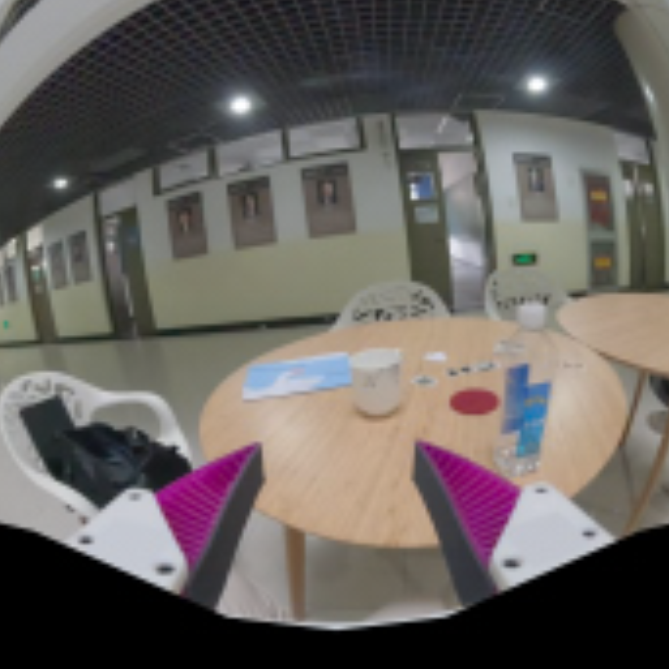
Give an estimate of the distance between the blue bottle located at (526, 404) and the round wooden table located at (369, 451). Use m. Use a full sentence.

The estimated distance from the round wooden table located at (369, 451) to the blue bottle located at (526, 404) is 0.23 meters.

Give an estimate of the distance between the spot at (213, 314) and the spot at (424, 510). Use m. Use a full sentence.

The estimated distance from the spot at (424, 510) to the spot at (213, 314) is 4.29 meters.

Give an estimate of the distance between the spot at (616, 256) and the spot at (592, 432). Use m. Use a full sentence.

The estimated distance from the spot at (592, 432) to the spot at (616, 256) is 5.47 meters.

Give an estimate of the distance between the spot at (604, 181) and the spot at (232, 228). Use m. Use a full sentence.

The estimated distance from the spot at (232, 228) to the spot at (604, 181) is 5.43 meters.

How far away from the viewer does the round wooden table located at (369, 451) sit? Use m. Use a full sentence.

The depth of the round wooden table located at (369, 451) is 0.47 meters.

